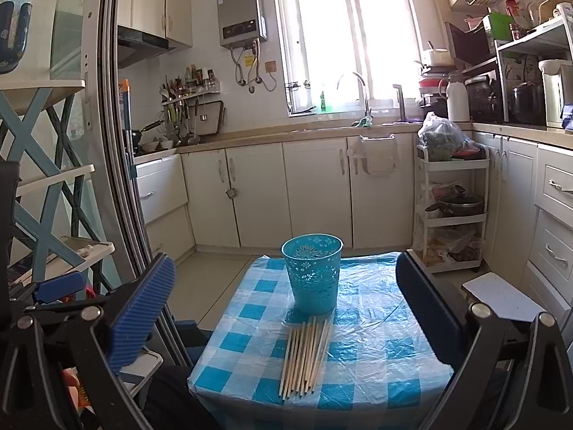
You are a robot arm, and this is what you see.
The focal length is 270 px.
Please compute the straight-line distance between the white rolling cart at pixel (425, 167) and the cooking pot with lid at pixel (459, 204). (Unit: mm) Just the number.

270

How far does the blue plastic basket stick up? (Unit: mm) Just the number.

152

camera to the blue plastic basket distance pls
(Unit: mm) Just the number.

528

